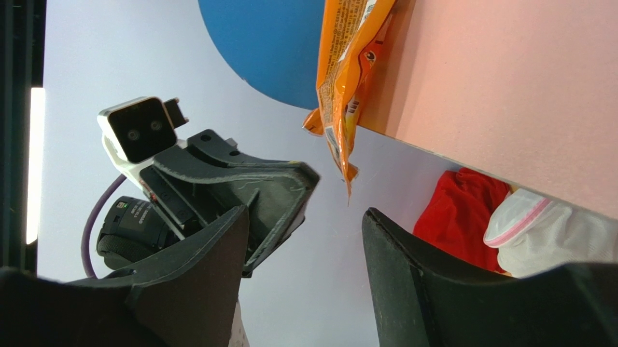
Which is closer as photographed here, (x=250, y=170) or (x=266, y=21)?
(x=250, y=170)

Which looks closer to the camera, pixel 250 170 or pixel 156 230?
pixel 250 170

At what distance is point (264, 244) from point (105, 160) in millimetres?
663

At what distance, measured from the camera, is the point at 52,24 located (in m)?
0.599

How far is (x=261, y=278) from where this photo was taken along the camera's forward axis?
81.3 cm

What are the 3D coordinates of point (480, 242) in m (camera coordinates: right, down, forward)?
(0.325, 0.130, 0.573)

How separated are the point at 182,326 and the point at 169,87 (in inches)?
26.55

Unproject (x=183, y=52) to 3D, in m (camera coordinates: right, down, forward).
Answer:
(-0.251, -0.249, 0.639)

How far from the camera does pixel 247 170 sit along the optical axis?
0.178 meters

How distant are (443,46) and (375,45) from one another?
0.144ft

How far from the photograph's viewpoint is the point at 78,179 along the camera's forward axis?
0.694 meters

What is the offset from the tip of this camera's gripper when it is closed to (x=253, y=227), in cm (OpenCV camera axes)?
(-3.1, 1.7, 4.2)

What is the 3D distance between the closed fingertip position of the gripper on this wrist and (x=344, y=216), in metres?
0.647

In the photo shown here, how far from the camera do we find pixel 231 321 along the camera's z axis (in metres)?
0.114

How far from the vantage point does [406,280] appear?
0.080 meters

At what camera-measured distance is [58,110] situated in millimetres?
646

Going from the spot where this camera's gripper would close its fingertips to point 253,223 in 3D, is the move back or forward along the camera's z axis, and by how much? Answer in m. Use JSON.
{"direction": "forward", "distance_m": 0.041}

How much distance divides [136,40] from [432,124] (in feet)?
2.282

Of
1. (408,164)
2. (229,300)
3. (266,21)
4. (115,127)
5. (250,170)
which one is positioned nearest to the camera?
(229,300)

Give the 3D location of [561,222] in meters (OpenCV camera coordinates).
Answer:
(0.322, 0.064, 0.387)

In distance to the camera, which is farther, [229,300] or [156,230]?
[156,230]

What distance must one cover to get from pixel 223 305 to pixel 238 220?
1.28 inches

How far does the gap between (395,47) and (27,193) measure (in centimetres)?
203.1

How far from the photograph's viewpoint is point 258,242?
0.638 feet

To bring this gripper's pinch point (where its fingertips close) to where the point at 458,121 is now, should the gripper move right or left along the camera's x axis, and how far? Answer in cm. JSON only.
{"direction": "right", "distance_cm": 4.4}

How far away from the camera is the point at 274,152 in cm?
71.8

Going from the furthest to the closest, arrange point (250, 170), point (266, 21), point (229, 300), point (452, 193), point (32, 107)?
point (32, 107) > point (452, 193) > point (266, 21) > point (250, 170) > point (229, 300)
